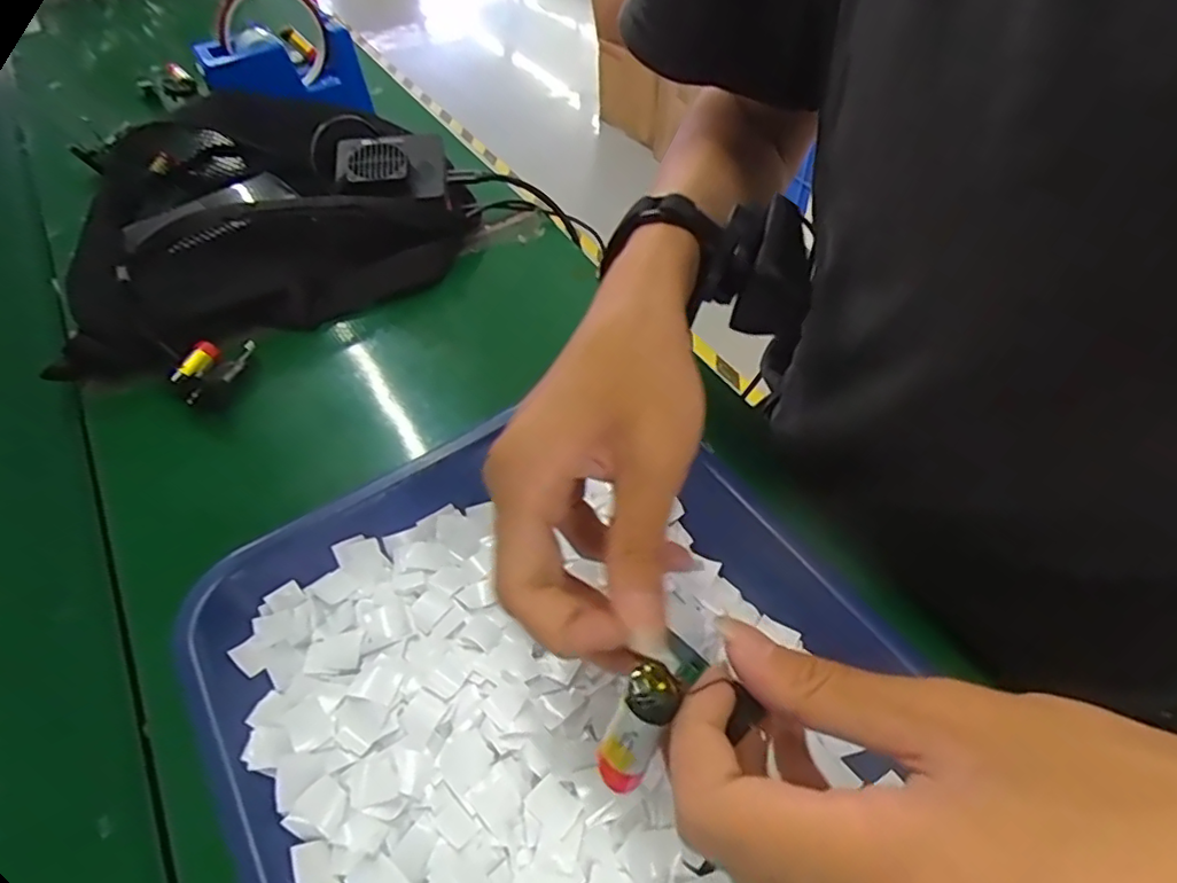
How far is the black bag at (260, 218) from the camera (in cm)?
48.4
